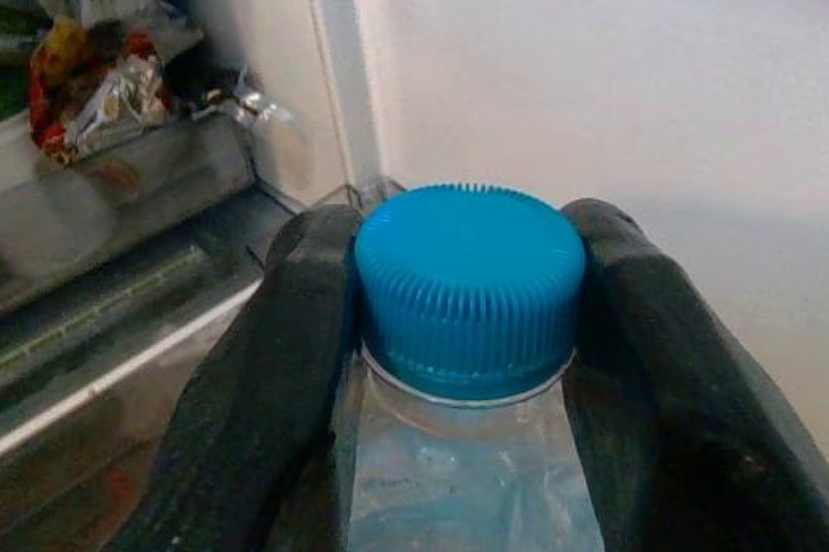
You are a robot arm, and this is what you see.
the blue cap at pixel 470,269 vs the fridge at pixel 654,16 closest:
the blue cap
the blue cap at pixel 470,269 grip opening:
0.025 m
